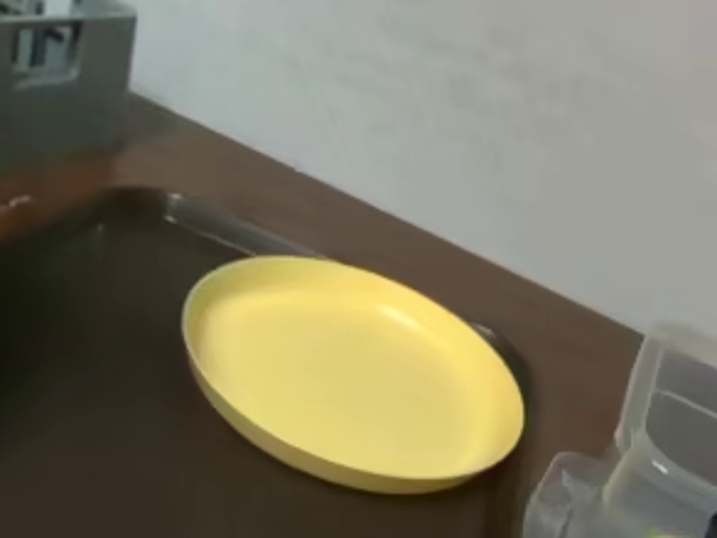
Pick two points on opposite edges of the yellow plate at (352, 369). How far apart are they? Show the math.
Physical size ≈ 18.6 cm
Edges: (182, 310), (517, 444)
Apparent size = √((517 − 182)² + (444 − 310)²) = 361 px
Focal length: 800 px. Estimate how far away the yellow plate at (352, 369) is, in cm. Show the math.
Depth = focal length × physical size ÷ apparent size = 800 × 18.6 ÷ 361 = 41.2 cm
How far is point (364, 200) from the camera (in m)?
0.656
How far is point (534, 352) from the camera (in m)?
0.515
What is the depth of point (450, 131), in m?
0.602
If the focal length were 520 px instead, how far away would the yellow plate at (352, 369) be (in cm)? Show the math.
Depth = focal length × physical size ÷ apparent size = 520 × 18.6 ÷ 361 = 26.8 cm
